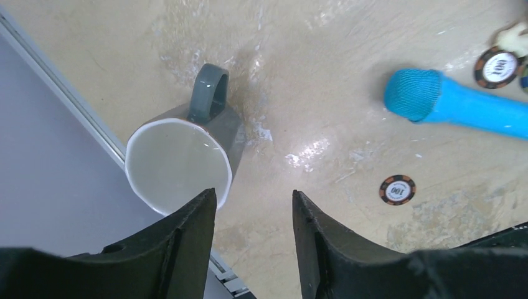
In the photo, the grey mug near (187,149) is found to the left of the gripper.
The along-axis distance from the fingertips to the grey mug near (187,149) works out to 4.8 centimeters.
